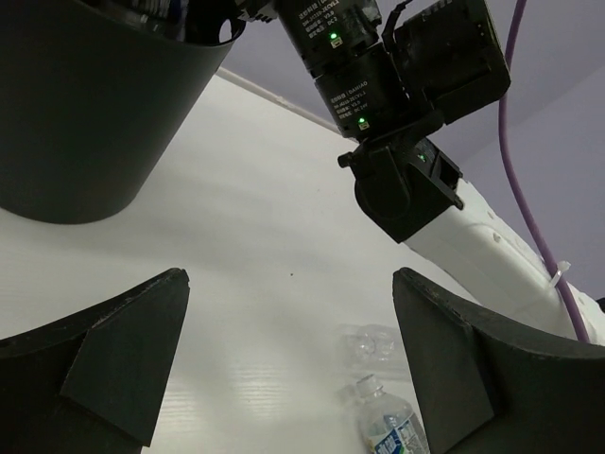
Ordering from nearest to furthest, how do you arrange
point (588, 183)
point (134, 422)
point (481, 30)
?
point (134, 422) < point (481, 30) < point (588, 183)

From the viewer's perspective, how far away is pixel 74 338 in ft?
0.256

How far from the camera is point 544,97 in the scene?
0.861 meters

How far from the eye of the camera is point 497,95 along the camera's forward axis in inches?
8.72

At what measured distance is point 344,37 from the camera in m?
0.232

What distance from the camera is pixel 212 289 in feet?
1.449

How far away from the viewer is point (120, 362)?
95mm

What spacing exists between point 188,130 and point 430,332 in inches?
20.48

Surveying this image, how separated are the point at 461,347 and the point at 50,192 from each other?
0.359 m

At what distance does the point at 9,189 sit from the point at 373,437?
1.506 ft

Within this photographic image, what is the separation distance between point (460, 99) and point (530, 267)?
0.458ft

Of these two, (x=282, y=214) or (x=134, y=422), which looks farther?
(x=282, y=214)

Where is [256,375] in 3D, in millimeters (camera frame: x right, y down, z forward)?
(-56, 164, 423)

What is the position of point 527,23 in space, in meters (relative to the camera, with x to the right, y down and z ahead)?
(0.420, -0.396, 0.692)

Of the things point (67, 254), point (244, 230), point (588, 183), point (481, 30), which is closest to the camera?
point (481, 30)

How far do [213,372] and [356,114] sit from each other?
0.989ft

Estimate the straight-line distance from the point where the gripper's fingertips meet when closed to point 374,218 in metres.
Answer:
0.140

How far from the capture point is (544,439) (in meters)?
0.062

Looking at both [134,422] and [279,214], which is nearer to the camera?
[134,422]

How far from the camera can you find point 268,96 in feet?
2.459

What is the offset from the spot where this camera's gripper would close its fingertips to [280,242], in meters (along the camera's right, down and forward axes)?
(-0.031, -0.001, 0.399)

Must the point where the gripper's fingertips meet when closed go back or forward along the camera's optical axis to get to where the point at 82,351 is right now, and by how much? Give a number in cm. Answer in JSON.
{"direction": "back", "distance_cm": 7.0}

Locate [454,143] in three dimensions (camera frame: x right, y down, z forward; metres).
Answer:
(0.390, -0.233, 0.963)

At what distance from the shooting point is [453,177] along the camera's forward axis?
29.3 cm

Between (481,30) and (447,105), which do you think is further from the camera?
(447,105)

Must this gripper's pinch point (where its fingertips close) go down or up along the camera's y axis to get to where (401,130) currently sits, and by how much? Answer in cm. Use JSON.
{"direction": "up", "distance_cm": 8.5}

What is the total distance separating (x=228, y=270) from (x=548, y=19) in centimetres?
74.9
